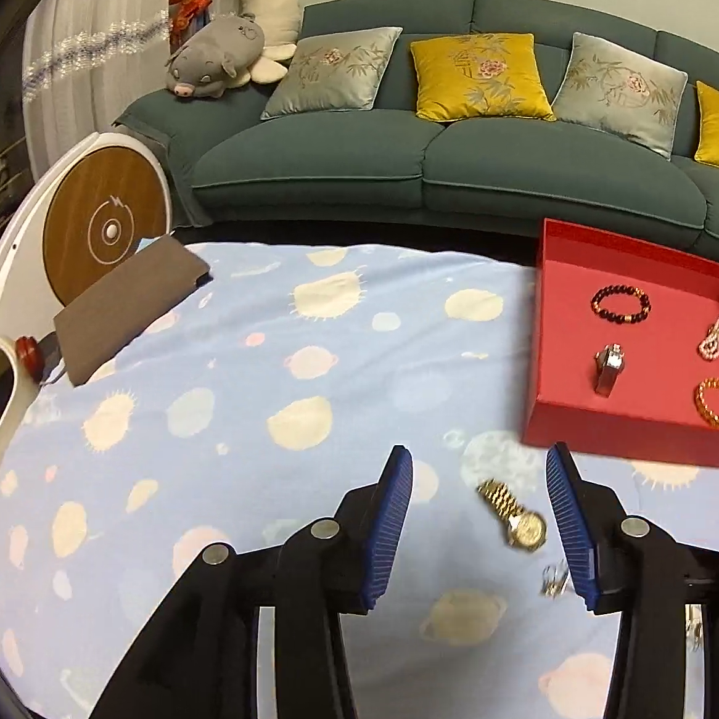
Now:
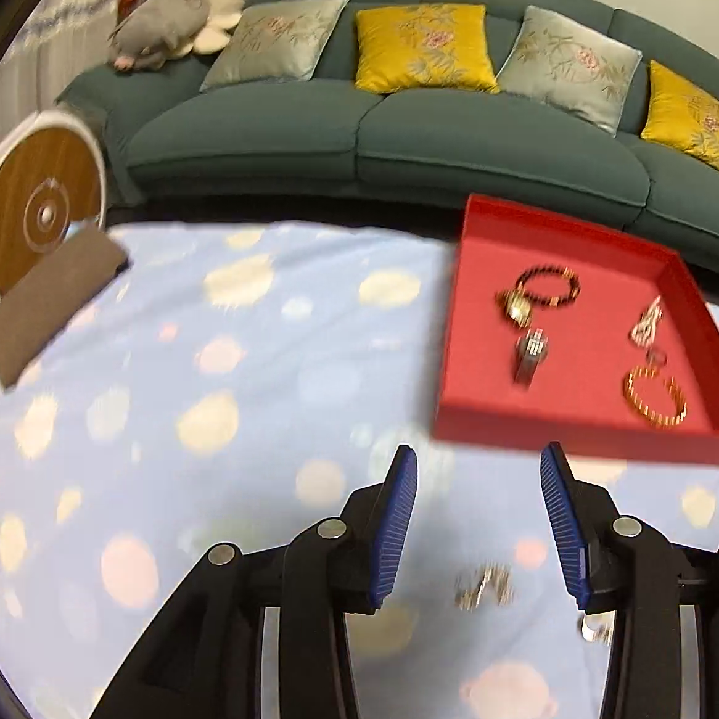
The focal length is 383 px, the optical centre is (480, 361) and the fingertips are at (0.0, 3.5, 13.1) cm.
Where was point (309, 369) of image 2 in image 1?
[401, 377]
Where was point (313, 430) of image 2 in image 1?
[406, 432]
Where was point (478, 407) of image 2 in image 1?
[569, 407]
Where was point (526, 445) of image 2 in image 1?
[609, 449]
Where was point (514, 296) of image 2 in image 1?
[592, 312]
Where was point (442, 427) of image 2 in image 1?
[533, 430]
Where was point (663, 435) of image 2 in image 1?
out of view
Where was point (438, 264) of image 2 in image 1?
[519, 284]
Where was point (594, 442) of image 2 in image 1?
[669, 448]
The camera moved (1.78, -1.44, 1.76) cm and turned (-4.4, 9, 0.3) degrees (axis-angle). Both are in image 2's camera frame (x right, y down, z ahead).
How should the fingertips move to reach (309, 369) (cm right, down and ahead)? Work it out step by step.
Same point in image 1: (401, 377)
Lens distortion: too large to triangulate
Estimated depth ≈ 24.6 cm
Right of the camera ≈ -11.8 cm
Down from the camera ≈ 0.6 cm
Offset = (right, down, depth) − fingertips = (-11.8, 0.6, 24.6) − (0.0, 3.5, 13.1) = (-11.8, -2.9, 11.5) cm
If I closed now, would that point be between the fingertips? no
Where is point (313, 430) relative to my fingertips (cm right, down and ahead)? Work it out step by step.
Same point in image 1: (406, 432)
Lens distortion: too large to triangulate
Estimated depth ≈ 21.9 cm
Right of the camera ≈ -10.4 cm
Down from the camera ≈ 4.3 cm
Offset = (right, down, depth) − fingertips = (-10.4, 4.3, 21.9) − (0.0, 3.5, 13.1) = (-10.4, 0.8, 8.8) cm
If I closed now, would that point be between the fingertips? no
